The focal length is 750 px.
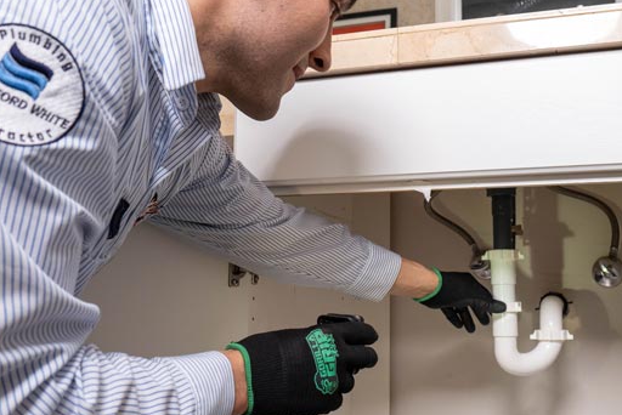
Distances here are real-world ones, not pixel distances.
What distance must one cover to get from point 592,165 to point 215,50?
44 centimetres

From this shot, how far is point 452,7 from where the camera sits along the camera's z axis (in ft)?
8.83

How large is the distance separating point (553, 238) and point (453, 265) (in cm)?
22

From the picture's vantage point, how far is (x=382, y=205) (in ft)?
5.44

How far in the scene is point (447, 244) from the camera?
1.62 meters

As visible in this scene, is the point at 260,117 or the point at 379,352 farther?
the point at 379,352

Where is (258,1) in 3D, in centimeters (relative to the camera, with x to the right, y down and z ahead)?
(-5, -20, 73)

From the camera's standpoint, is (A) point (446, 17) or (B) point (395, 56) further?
(A) point (446, 17)

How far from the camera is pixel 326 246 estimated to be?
1022 mm

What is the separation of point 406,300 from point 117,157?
1.10 metres

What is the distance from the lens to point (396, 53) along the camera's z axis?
3.10 feet

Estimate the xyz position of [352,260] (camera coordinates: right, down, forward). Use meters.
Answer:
(0.06, 0.07, 1.04)

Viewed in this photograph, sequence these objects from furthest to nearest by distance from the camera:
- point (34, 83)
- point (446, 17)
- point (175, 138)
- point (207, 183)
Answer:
point (446, 17), point (207, 183), point (175, 138), point (34, 83)

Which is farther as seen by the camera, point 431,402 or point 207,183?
point 431,402

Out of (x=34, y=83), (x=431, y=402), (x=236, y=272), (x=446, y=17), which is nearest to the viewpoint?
(x=34, y=83)

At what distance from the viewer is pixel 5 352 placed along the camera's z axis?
0.47 meters

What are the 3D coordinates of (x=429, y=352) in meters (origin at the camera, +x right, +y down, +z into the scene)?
(0.26, 0.32, 1.61)

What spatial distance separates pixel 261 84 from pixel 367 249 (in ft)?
1.17

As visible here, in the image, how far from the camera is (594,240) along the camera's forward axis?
1.47 m

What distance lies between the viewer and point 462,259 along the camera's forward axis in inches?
63.2

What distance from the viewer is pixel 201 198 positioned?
92 cm

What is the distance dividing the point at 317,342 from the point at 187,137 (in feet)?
0.79

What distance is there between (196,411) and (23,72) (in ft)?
0.94
